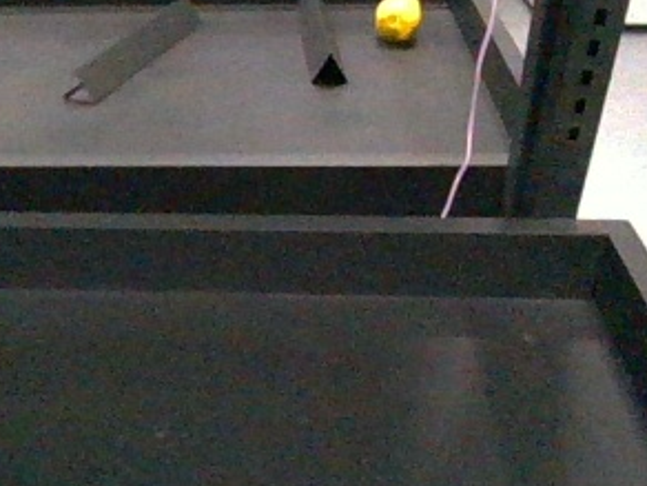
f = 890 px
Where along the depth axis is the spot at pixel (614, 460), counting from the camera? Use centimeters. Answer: 65.5 centimeters
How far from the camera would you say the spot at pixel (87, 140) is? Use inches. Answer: 42.0 inches
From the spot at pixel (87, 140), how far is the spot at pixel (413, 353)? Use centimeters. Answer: 53.0 centimeters
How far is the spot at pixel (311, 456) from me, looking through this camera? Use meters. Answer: 0.643 meters
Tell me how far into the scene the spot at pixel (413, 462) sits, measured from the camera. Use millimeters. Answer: 642 millimeters
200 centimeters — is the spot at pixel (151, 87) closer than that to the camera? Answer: yep
